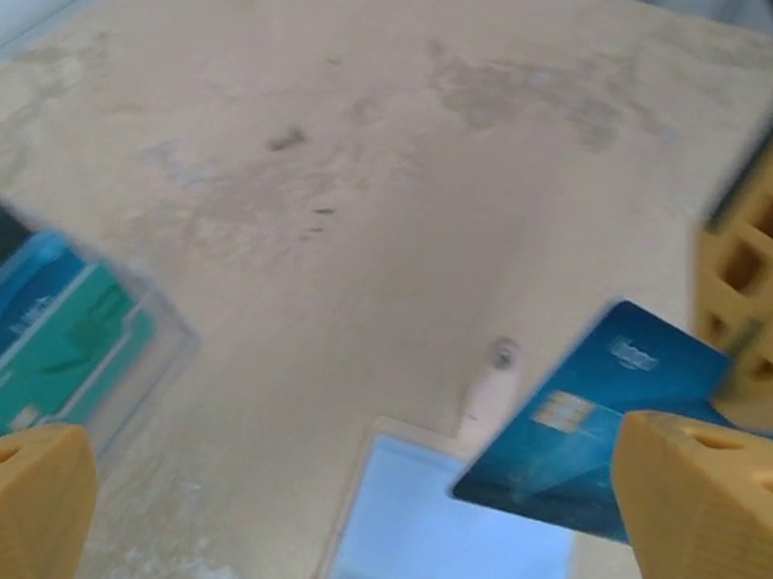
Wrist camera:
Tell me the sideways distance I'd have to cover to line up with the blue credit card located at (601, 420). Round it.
5 cm to the right
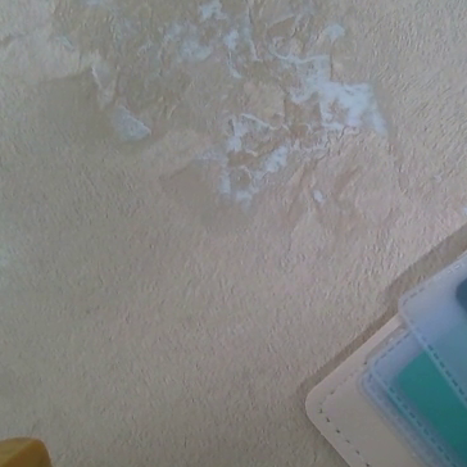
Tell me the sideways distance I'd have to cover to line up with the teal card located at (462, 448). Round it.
3 cm to the right
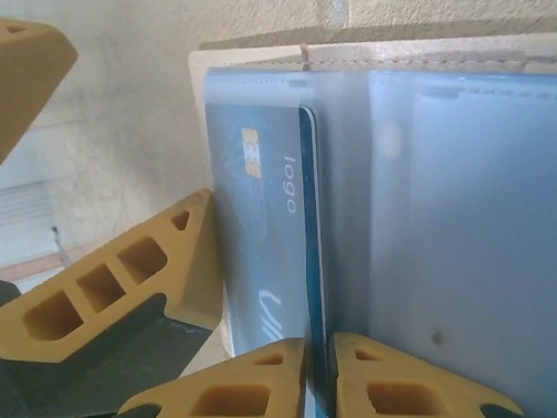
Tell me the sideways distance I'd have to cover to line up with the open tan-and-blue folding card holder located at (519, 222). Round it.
3 cm to the right
